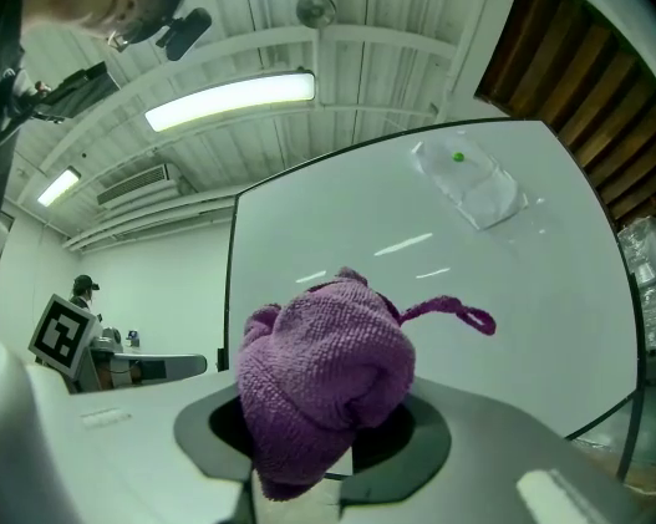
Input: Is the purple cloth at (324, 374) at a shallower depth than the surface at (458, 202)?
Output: Yes
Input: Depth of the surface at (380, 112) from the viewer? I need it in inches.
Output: 56.2 in.
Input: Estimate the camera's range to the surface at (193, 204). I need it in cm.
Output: Roughly 179.4 cm.
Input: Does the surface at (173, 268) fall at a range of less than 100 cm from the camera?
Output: No
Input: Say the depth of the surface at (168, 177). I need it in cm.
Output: It's about 144.2 cm away.
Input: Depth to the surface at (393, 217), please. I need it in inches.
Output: It's roughly 17.4 in from the lens.
